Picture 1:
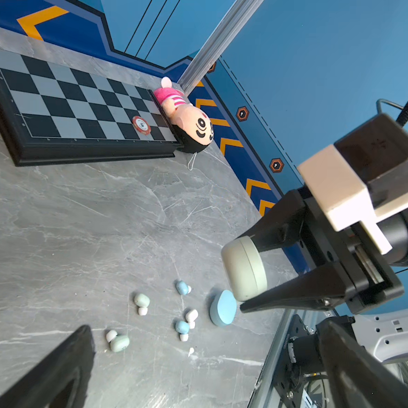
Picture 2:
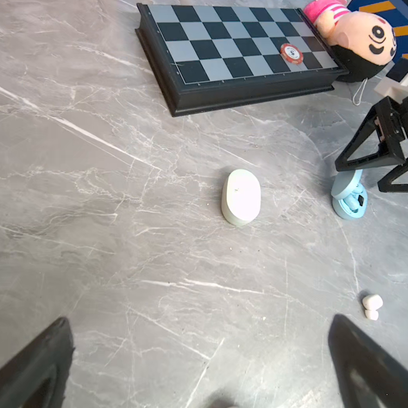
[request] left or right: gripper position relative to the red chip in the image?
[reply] left
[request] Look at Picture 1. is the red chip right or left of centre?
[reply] left
